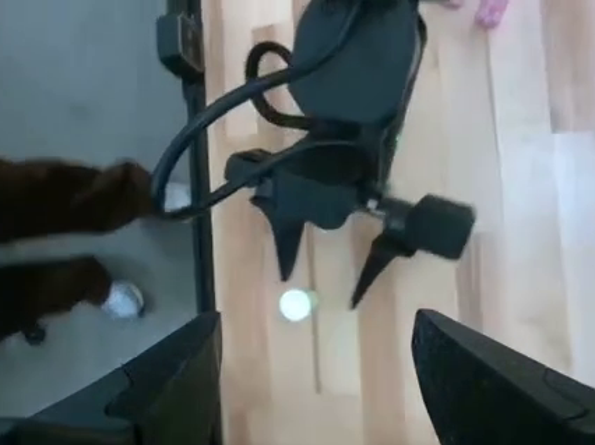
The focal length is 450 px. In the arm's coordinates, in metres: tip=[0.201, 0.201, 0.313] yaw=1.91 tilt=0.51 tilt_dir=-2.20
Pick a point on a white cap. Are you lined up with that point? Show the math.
White cap: pixel (296, 304)
Where the gripper would land: (394, 291)
Offset right in the image ≈ -0.075 m
Offset up in the image ≈ -0.011 m
Image right, in the arm's axes = (cos(yaw), sin(yaw)) = (cos(1.91), sin(1.91)) = (-0.333, 0.943)
Image up, in the arm's axes = (-sin(yaw), cos(yaw)) = (-0.943, -0.333)
Move = offset right × image right + offset up × image up = -0.075 × (-0.333, 0.943) + (-0.011) × (-0.943, -0.333) = (0.035, -0.067) m
Target = tip + move = (0.201, 0.201) + (0.035, -0.067) = (0.236, 0.134) m
Distance to move = √(0.035² + (-0.067)²) = 0.076 m
Lined up (within 0.02 m)? 0.076 ≥ 0.02, so no
